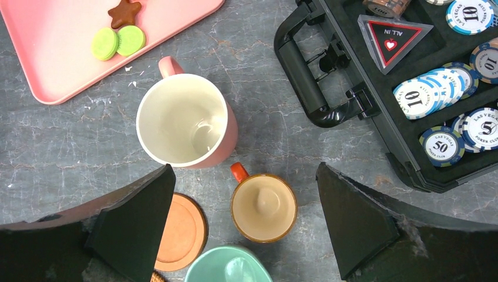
Q1. Which object is closer to the gripper's fingertips in 3D space, the pink tray at (52, 26) or the pink cup at (187, 129)?
1: the pink tray
2: the pink cup
A1. 2

Q2. Of the brown cup at (263, 205) and the teal cup at (227, 264), which is closer to the fingertips on the gripper?
1: the teal cup
2: the brown cup
A2. 2

Q3. Is the Euclidean distance from the gripper fingertips to the green round pastry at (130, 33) greater than 7 inches?
1: Yes
2: No
A3. 1

